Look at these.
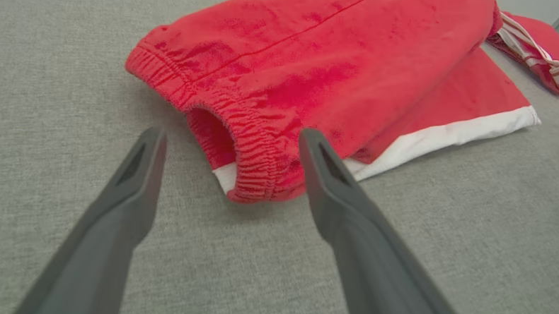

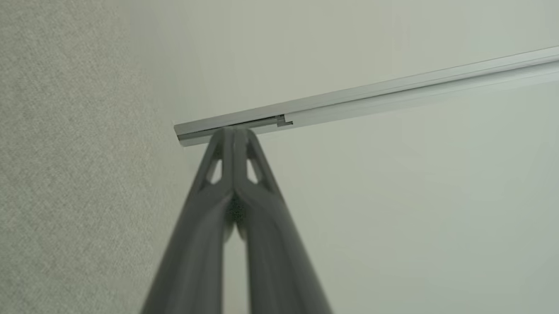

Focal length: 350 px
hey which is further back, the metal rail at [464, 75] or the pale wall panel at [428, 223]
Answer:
I'd go with the pale wall panel.
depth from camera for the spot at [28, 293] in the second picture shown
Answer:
Somewhere near 178 mm.
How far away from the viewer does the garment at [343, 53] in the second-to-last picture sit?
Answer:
It's about 216 mm away.
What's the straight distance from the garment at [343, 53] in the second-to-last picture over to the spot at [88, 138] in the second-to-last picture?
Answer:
roughly 157 mm
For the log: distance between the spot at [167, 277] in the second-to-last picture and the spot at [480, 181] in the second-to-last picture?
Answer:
Straight line: 215 mm.
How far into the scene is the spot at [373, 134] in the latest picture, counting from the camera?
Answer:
Looks like 783 mm.
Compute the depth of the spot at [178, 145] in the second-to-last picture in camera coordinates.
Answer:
Depth: 188 mm.
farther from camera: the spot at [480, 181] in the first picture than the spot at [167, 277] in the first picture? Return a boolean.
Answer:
true
